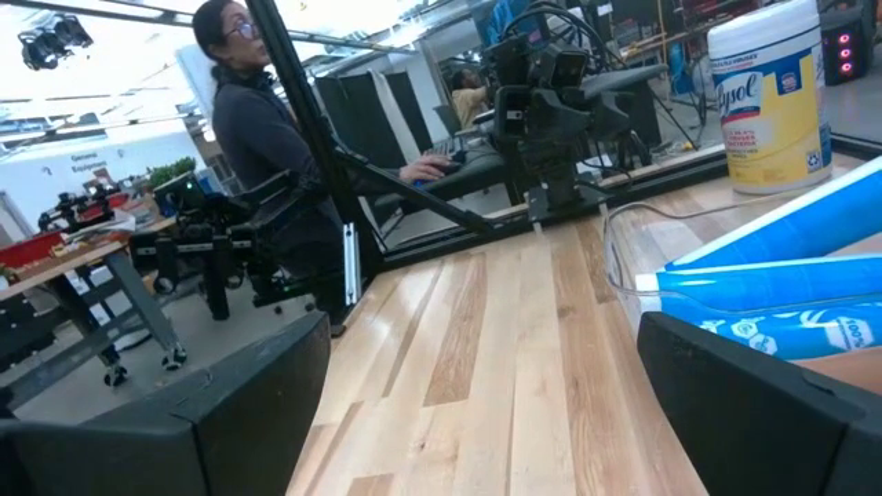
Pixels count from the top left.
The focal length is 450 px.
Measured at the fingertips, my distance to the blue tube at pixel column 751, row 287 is 29.2 cm.
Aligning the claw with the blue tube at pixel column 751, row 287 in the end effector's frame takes 20.8 cm right and 7.9 cm down.
